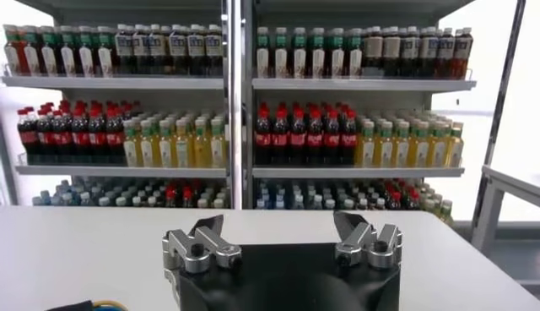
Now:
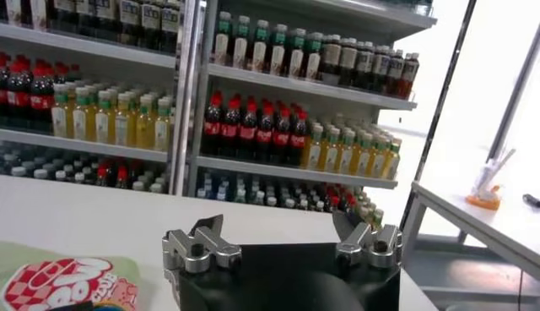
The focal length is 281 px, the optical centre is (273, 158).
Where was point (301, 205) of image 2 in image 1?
[361, 205]
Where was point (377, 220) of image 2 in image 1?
[445, 211]
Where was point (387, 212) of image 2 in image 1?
[455, 202]
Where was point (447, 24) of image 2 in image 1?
out of view
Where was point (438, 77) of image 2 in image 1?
[496, 47]
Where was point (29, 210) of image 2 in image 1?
[127, 234]
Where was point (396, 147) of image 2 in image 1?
[458, 131]
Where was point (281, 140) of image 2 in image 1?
[332, 142]
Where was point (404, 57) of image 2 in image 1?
[454, 34]
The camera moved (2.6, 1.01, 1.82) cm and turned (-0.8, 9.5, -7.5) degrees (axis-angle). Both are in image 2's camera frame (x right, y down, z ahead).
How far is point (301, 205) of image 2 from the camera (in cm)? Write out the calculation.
In image 1: (361, 205)
Lens distortion: small
Without the rotation = (361, 205) rotated by (0.8, -9.5, 7.5) degrees = (306, 207)
Shift in x = 306 − 301 = 5 px, too small to triangulate
Depth ≈ 121.1 cm
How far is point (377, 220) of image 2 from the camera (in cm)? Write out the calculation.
In image 1: (445, 211)
Lens distortion: small
Without the rotation = (445, 211) rotated by (0.8, -9.5, 7.5) degrees = (379, 220)
Shift in x = 379 − 377 = 2 px, too small to triangulate
Depth ≈ 128.5 cm
